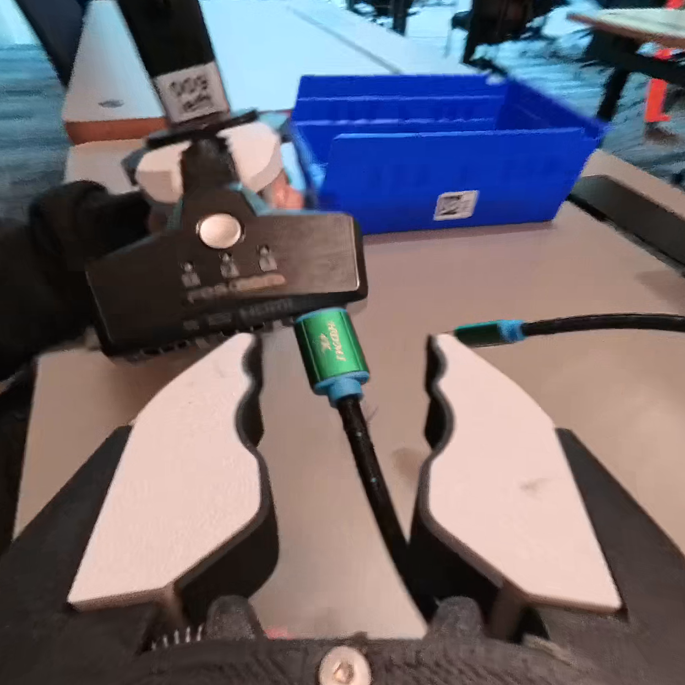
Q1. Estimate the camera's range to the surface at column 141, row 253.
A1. approximately 0.155 m

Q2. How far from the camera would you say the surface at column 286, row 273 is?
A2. approximately 0.152 m

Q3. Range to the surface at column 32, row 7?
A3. approximately 0.958 m

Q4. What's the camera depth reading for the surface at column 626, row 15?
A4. approximately 1.936 m

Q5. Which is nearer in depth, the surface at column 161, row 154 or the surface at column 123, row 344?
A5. the surface at column 123, row 344

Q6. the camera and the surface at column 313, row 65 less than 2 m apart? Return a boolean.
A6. true

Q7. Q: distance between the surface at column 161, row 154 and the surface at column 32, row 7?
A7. approximately 1.079 m

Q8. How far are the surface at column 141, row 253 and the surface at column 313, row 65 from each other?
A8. approximately 0.944 m

